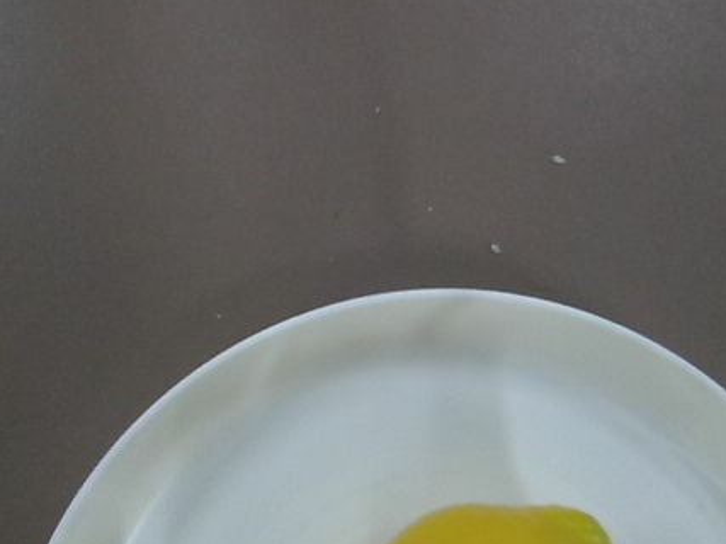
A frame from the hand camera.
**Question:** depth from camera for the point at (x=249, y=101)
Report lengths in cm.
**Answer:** 19.6cm

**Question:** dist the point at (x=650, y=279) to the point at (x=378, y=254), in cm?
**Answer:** 6.6cm

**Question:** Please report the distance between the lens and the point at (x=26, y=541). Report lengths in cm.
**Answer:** 18.2cm

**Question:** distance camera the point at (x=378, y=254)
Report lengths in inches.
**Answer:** 7.5in

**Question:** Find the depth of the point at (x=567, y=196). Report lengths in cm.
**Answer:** 19.3cm

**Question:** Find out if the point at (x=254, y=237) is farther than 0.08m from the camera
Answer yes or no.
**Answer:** Yes

